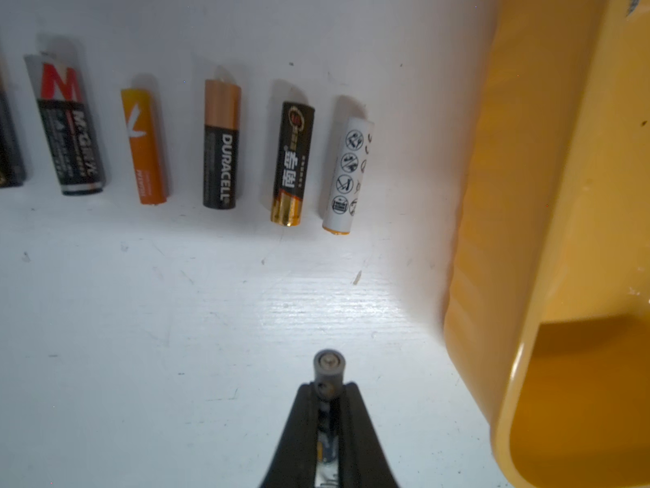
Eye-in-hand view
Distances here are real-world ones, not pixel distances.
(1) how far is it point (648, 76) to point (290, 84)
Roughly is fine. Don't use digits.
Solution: seven inches
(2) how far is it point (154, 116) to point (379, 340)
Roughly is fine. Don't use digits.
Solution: six inches
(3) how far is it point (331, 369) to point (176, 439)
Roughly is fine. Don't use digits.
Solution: six inches
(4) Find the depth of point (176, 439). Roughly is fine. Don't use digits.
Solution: seven inches
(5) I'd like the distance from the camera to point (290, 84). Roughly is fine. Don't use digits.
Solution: five inches
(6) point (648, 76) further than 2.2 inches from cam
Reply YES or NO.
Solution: YES
